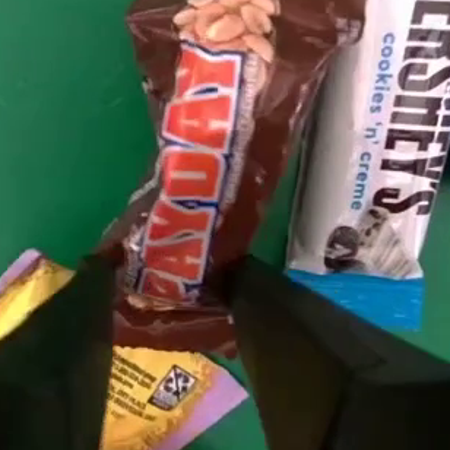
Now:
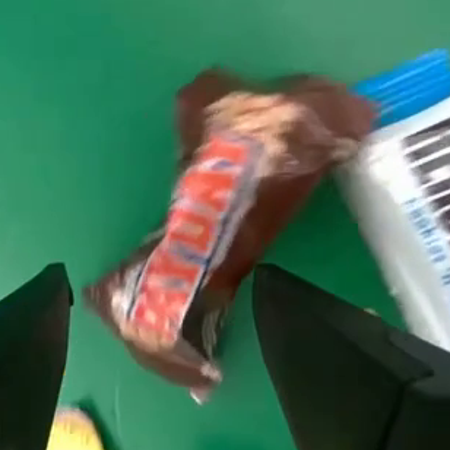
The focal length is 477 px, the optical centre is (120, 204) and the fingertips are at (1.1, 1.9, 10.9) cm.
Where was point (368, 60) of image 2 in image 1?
out of view
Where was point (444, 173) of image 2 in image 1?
[436, 22]
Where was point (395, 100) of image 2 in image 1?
out of view
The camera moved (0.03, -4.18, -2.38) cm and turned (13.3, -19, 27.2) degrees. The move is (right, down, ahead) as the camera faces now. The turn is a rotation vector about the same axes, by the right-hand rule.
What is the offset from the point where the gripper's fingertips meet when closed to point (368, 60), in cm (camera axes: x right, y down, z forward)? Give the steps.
Match in image 1: out of view, so can't triangulate
Depth by eye ≈ 11.3 cm
Right of the camera = (x − centre x) × depth ÷ focal length = (368 − 120) × 11.3 ÷ 477 = 5.9 cm
Down from the camera = (y − centre y) × depth ÷ focal length = (60 − 204) × 11.3 ÷ 477 = -3.4 cm
From the fingertips = (right, down, depth) − fingertips = (5.9, -3.4, 11.3) − (1.1, 1.9, 10.9) = (4.8, -5.3, 0.4) cm
Between the fingers? no
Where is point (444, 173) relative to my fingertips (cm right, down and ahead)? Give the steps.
Match in image 1: (436, 22)
Lens distortion: small
Without the rotation = (436, 22) rotated by (-13.3, 19, -27.2) degrees = (542, -77)
Shift in y = -77 − 173 = -250 px
Pixels from centre = -77 − 204 = -281 px
Depth = (focal length × move down − pixels from centre × move ahead) ÷ shift = (477 × (-4.18) − (-281) × (-2.38)) ÷ (-250) = (-1993.86 − 668.78) ÷ (-250) = -2662.64 ÷ (-250) = 10.7 cm
Right of the camera = (x − centre x) × depth ÷ focal length = (444 − 120) × 10.7 ÷ 477 = 7.3 cm
Down from the camera = (y − centre y) × depth ÷ focal length = (173 − 204) × 10.7 ÷ 477 = -0.7 cm
From the fingertips = (right, down, depth) − fingertips = (7.3, -0.7, 10.7) − (1.1, 1.9, 10.9) = (6.2, -2.6, -0.2) cm
Between the fingers? no
